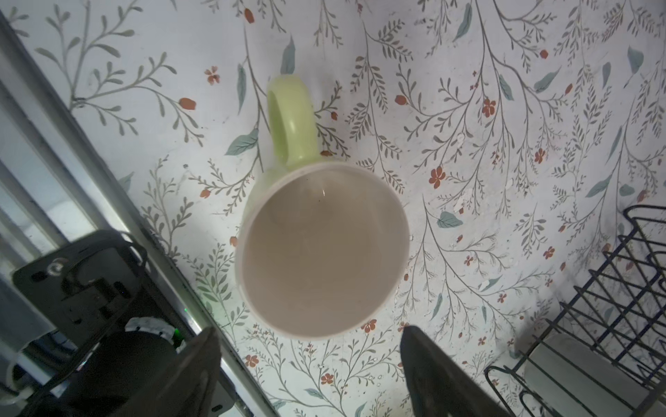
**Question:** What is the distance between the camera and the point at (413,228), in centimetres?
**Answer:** 23.8 centimetres, roughly.

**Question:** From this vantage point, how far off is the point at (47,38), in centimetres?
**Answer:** It's 14.1 centimetres away.

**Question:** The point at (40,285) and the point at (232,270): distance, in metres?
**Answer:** Best guess: 0.130 metres.

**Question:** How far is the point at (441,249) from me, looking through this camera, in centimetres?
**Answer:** That's 25.4 centimetres.

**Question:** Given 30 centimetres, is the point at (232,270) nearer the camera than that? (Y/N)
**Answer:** Y.

